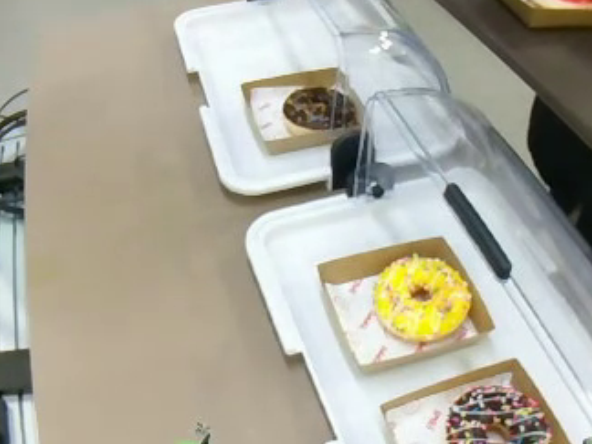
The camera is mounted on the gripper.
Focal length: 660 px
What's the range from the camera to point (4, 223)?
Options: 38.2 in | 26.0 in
38.2 in

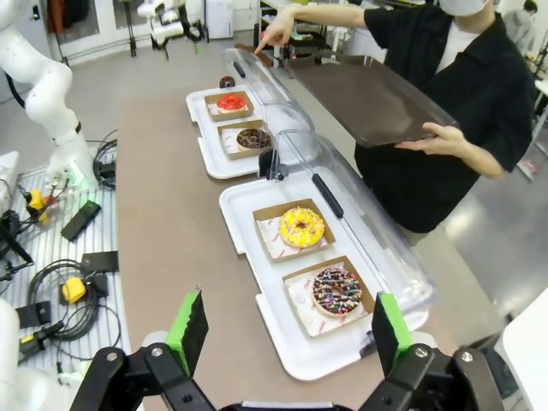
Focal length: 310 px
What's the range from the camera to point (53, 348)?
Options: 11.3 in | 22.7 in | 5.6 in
22.7 in

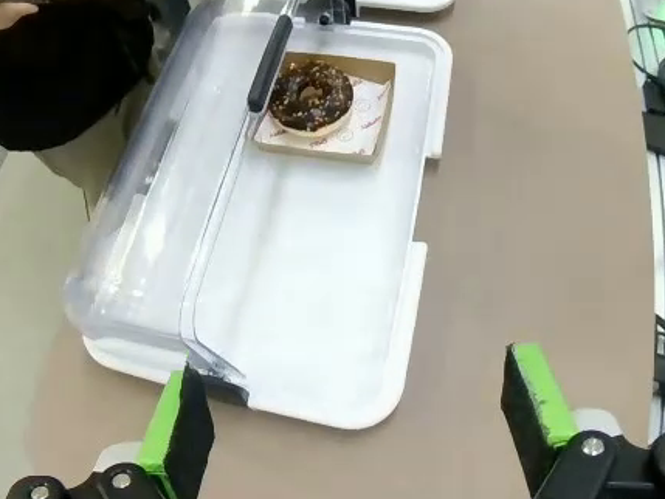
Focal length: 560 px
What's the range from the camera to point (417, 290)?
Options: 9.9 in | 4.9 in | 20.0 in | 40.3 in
20.0 in

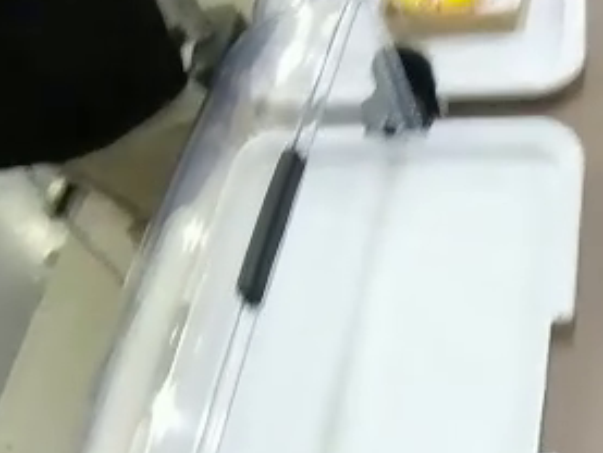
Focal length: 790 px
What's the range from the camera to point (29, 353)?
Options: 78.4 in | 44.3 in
78.4 in

